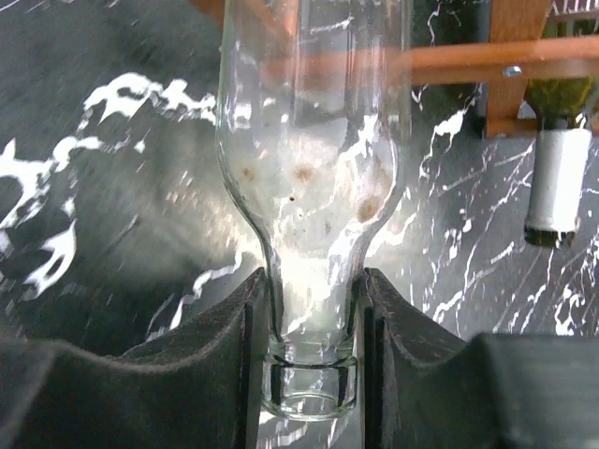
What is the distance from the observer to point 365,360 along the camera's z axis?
0.366 feet

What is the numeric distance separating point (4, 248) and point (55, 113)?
0.057 m

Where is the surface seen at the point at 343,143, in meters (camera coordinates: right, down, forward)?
(0.013, -0.024, 0.120)

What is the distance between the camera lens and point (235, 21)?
123 mm

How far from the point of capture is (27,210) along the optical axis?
0.562 feet

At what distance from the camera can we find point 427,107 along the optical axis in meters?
0.253

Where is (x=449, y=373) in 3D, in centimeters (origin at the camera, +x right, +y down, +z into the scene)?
(1.6, 1.6, 4.3)

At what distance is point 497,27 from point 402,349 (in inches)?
5.39

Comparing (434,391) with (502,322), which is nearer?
(434,391)

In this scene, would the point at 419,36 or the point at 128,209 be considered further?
the point at 419,36

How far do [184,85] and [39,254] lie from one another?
95 mm

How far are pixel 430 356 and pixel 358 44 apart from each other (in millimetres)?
95

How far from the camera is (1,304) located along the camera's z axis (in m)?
0.167

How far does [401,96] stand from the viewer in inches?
5.05

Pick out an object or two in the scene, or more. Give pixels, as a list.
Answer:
- clear glass wine bottle (311, 178)

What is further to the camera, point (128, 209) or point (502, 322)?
point (502, 322)

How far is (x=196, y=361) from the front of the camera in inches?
2.55

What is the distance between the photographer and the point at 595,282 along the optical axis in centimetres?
32.5
